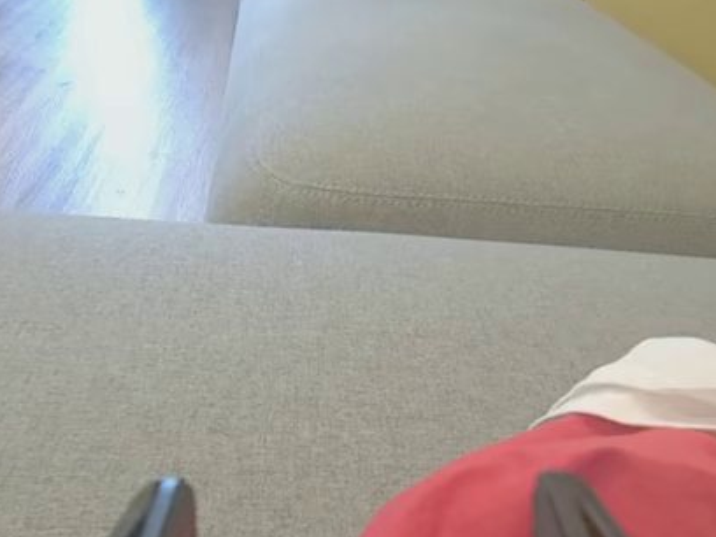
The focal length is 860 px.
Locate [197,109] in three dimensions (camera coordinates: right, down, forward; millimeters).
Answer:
(-344, -334, 1936)

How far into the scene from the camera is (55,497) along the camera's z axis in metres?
0.269

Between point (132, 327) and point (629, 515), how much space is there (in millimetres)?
244

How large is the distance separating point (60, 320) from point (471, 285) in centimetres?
19.8

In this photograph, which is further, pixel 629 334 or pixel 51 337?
pixel 629 334

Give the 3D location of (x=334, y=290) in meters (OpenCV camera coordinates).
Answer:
(-0.011, 0.011, 0.415)

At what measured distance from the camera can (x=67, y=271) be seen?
1.383 feet

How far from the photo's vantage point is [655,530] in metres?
0.182

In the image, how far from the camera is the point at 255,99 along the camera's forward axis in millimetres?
831

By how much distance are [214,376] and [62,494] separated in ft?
0.275

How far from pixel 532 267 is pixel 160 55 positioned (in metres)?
1.981

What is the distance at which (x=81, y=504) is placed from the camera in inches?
10.48

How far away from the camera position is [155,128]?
179.8cm

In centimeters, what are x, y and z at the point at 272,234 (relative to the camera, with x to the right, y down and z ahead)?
(-4.7, -1.8, 49.2)

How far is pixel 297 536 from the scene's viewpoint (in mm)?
261

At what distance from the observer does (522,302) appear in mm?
420

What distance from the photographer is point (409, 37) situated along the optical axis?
3.258 feet

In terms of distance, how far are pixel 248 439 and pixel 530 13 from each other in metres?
1.047

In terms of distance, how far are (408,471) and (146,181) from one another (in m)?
1.325
